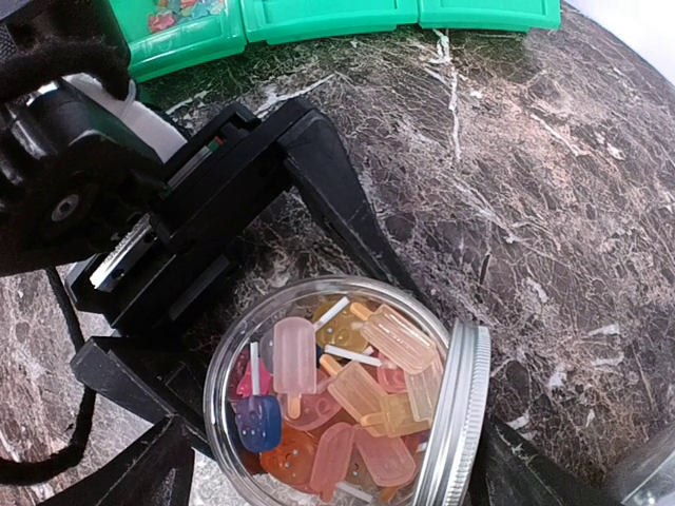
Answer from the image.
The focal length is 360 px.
[request] What 3D move, in the hand's own frame, puts the fingertips on the silvery lid near [462, 400] (centimeters)? Reply in plain English.
[reply] Move the gripper 3.5 cm to the right, 1.6 cm up and 0.2 cm back.
